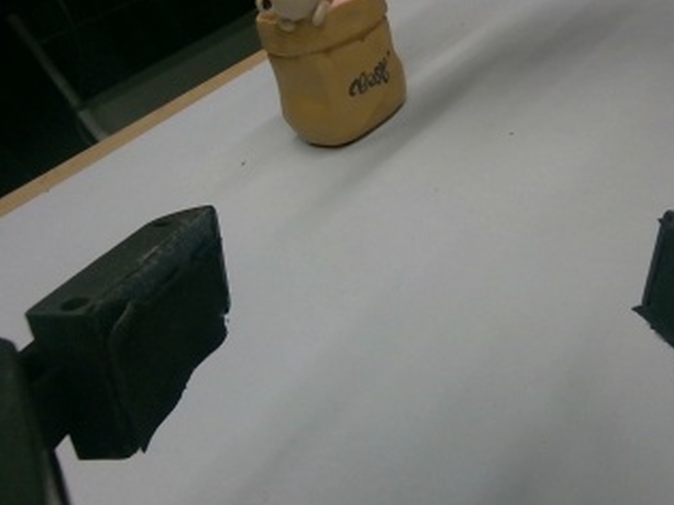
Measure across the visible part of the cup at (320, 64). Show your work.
Real span ≈ 7.3 cm
Endpoints: (275, 76), (391, 46)
Span in the image = sqrt((391 - 275)^2 + (76 - 46)^2) = 120 px
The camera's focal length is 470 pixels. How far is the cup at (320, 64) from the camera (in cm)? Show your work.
Depth = focal length * real span / span in the image = 470 * 7.3 / 120 = 28.6 cm
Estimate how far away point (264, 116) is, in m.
0.360
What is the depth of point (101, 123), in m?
1.453
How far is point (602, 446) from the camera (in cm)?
13.5
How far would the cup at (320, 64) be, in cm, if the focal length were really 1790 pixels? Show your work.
Depth = focal length * real span / span in the image = 1790 * 7.3 / 120 = 108.9 cm
